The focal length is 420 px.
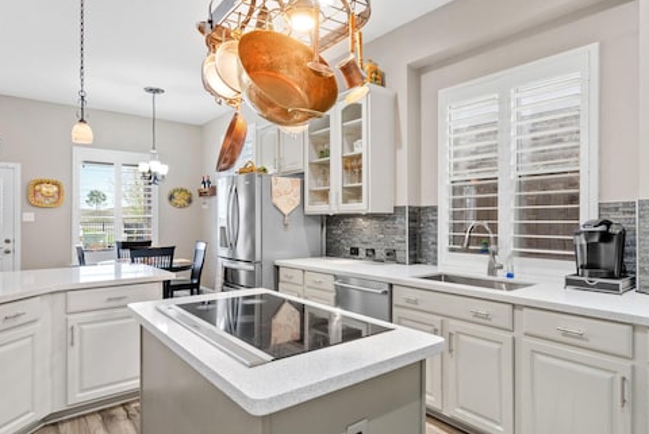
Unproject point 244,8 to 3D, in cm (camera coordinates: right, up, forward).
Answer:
(-31, 80, 166)

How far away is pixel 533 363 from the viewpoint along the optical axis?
2021mm

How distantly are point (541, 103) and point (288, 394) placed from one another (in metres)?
2.53

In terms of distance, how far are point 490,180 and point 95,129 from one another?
5500 millimetres

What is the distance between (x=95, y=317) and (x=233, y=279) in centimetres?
150

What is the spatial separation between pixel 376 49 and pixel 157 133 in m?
4.18

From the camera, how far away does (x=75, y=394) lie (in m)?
2.72

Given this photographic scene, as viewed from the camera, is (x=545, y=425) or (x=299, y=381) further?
(x=545, y=425)

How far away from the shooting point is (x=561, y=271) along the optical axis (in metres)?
2.55

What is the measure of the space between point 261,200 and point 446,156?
169cm

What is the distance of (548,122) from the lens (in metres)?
2.62

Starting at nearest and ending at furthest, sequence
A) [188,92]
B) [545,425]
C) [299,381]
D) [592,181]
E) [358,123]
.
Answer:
[299,381] < [545,425] < [592,181] < [358,123] < [188,92]

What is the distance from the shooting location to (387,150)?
3.54 m

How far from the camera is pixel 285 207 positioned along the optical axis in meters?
4.03

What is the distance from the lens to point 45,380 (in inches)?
103

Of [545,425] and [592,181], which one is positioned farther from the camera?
[592,181]

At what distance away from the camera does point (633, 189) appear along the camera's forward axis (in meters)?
2.26

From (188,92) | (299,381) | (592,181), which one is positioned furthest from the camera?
(188,92)

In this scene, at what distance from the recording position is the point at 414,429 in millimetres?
1292

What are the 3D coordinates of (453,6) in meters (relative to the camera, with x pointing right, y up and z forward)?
(0.97, 1.57, 3.11)

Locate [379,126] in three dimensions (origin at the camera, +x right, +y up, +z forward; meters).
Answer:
(0.46, 0.75, 3.49)

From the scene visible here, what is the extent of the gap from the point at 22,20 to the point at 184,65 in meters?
1.35

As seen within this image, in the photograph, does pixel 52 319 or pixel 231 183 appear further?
pixel 231 183
